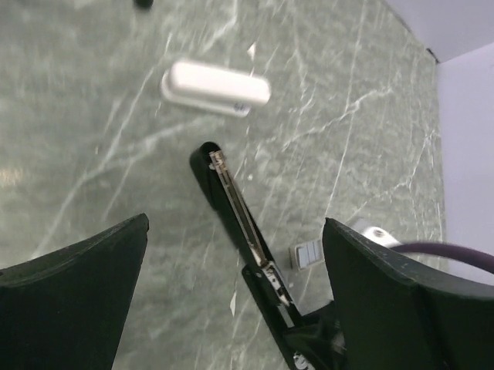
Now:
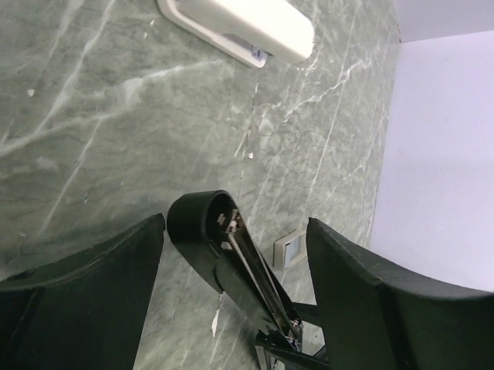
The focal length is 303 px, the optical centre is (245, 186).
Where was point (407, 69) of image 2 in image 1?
[453, 85]
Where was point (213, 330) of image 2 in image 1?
[232, 309]
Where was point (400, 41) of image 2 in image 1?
[438, 61]
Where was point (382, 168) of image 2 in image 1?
[446, 186]
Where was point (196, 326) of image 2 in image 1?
[215, 302]
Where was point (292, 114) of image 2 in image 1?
[290, 144]
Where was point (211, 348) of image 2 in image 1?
[232, 324]
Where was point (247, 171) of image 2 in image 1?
[248, 189]
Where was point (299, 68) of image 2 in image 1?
[291, 110]
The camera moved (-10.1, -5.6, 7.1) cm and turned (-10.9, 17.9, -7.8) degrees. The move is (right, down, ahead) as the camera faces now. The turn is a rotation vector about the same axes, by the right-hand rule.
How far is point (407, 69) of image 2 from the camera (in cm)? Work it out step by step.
In image 1: (453, 85)
Lens distortion: small
Corrected for the turn = (453, 85) rotated by (10.9, -17.9, 7.8) degrees = (358, 59)
Parallax in x = 358 − 407 = -49 px
Pixels from centre = 358 − 245 = 113 px
Depth = (focal length × move right − pixels from centre × move ahead) / parallax = (303 × (-10.1) − 113 × 7.1) / (-49) = (-3060.3 − 802.3) / (-49) = -3862.6 / (-49) = 78.8 cm
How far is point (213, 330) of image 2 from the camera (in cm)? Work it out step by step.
In image 1: (232, 309)
Lens distortion: small
Corrected for the turn = (232, 309) rotated by (10.9, -17.9, 7.8) degrees = (123, 243)
Parallax in x = 123 − 213 = -90 px
Pixels from centre = 123 − 245 = -122 px
Depth = (focal length × move right − pixels from centre × move ahead) / parallax = (303 × (-10.1) − (-122) × 7.1) / (-90) = (-3060.3 − (-866.2)) / (-90) = -2194.1 / (-90) = 24.4 cm
